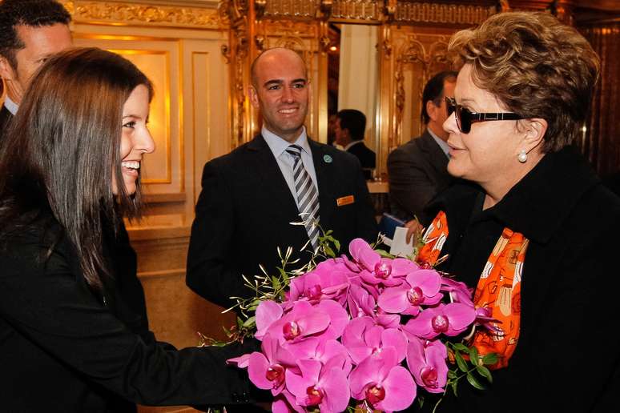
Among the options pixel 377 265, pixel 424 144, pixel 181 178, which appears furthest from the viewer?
pixel 181 178

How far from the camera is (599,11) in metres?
7.03

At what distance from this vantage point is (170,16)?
6305 mm

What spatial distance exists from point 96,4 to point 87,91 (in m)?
5.08

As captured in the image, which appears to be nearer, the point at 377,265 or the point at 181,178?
the point at 377,265

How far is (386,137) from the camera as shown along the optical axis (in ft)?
20.0

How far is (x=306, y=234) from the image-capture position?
2.62 m

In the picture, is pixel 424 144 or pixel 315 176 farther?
pixel 424 144

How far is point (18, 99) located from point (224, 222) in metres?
0.90

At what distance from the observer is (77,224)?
1360mm

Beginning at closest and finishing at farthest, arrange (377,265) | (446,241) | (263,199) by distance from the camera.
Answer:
1. (377,265)
2. (446,241)
3. (263,199)

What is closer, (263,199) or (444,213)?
(444,213)

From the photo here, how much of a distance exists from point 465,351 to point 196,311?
3.39 meters

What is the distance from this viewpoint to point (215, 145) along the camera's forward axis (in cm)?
645

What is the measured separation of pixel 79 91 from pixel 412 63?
204 inches

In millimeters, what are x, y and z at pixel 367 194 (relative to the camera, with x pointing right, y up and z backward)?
(277, 56, -2928)

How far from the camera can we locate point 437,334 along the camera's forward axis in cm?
123

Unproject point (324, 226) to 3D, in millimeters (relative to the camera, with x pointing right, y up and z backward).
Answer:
(65, -86, -2664)

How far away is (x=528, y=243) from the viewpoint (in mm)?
1524

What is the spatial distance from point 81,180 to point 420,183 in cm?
226

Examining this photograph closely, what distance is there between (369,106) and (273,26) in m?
1.24

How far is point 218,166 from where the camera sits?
2.62 metres

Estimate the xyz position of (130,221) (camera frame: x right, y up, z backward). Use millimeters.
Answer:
(-534, -44, -1804)
